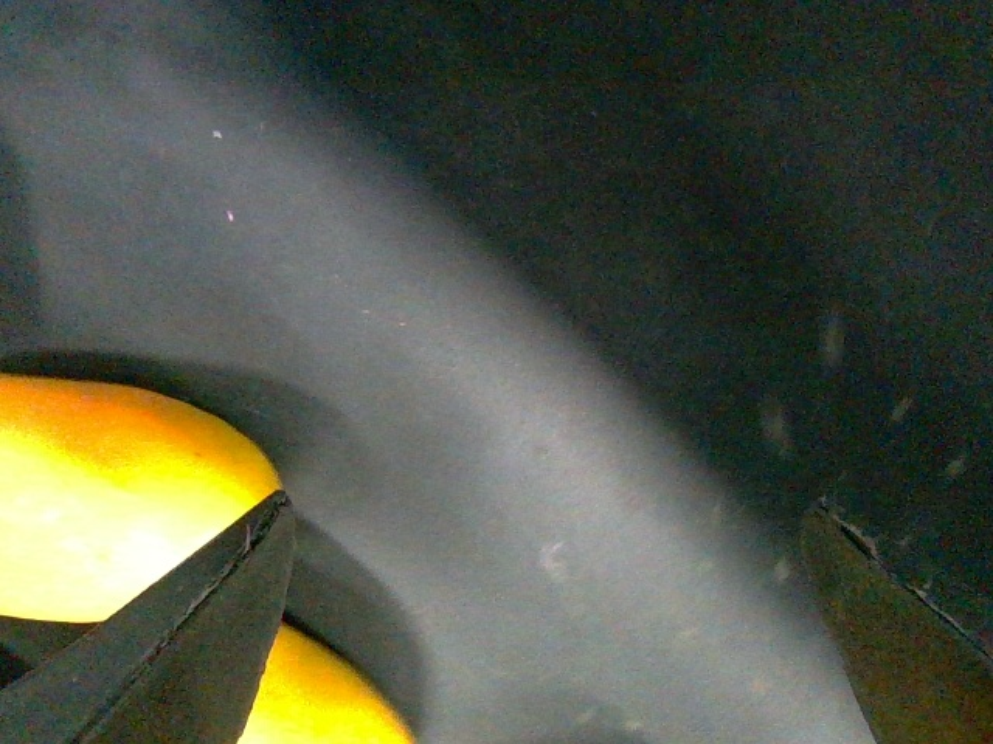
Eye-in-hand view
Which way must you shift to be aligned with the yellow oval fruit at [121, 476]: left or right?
left
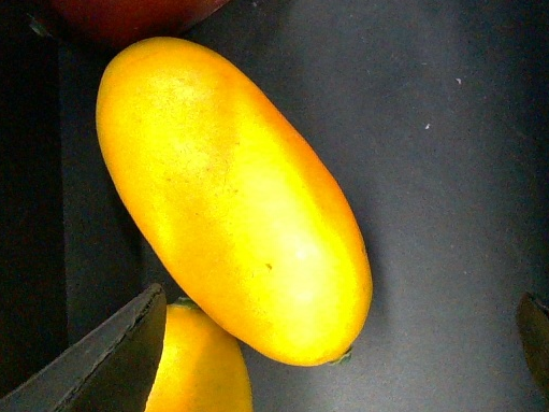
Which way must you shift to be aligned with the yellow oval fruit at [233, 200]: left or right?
left
